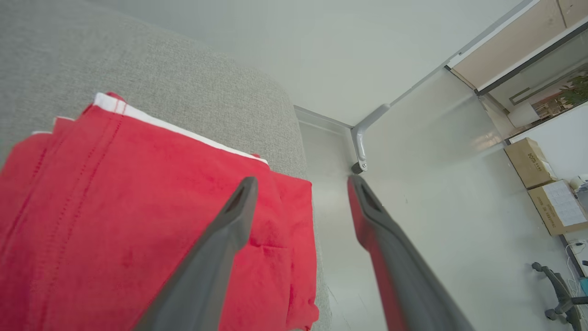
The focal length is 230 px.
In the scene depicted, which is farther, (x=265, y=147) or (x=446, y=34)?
(x=446, y=34)

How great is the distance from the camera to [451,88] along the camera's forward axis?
2.892m

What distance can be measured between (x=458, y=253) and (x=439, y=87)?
2.000 meters

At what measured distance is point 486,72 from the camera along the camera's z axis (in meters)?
3.195

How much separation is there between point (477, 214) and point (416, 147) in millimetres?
774

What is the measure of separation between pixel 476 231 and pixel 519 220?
1.083 metres

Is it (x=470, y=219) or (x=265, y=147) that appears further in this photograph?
(x=470, y=219)

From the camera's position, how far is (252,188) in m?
0.103

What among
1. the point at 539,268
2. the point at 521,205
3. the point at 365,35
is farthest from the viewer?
the point at 521,205

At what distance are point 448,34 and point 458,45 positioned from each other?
0.201ft

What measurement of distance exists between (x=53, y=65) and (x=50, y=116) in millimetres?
53

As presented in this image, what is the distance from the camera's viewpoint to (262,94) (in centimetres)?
32.6

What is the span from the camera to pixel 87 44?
20.5 centimetres

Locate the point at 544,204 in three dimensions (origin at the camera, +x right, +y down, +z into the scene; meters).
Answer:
(2.889, 0.467, 2.469)

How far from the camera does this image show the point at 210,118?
248 mm

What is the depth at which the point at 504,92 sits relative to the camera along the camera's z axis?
133.99 inches

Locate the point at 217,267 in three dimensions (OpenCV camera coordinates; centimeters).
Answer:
(-2.3, 3.1, 6.7)

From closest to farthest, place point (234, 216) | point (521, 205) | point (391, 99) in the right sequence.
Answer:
point (234, 216) < point (391, 99) < point (521, 205)

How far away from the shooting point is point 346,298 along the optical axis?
0.701 meters

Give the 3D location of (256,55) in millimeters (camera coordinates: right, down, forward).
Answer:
(-107, -309, 641)

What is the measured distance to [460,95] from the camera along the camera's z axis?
2.947 m

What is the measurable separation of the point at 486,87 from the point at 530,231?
227.4cm

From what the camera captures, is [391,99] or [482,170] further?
[482,170]
